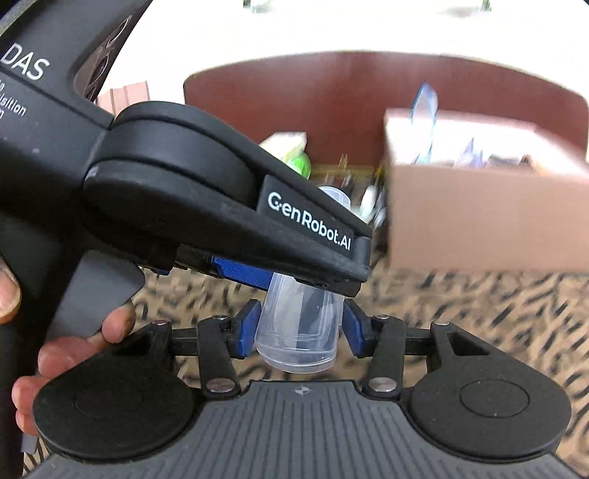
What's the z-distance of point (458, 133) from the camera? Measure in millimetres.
385
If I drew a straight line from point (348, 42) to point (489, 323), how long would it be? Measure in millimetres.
467
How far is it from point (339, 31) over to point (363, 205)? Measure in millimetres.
317
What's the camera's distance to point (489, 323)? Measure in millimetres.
186
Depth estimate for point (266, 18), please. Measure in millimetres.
389
